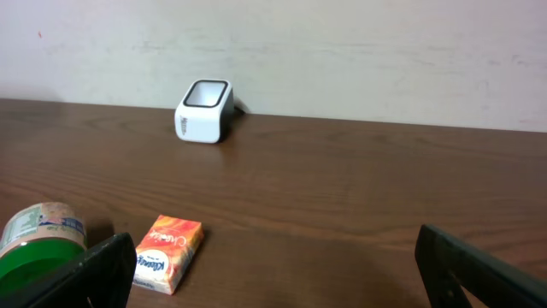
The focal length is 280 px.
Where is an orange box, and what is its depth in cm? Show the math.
Position in the image: (166, 248)
Edge pixels: (142, 240), (188, 264)
Size in pixels = sqrt((188 - 142)^2 + (264 - 240)^2) = 52 px
Actual size: about 5.2 cm
Depth = focal length * actual size / size in pixels = 280 * 5.2 / 52 = 28.0 cm
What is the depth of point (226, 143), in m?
0.519
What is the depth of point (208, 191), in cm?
39.6
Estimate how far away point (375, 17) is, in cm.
49.6
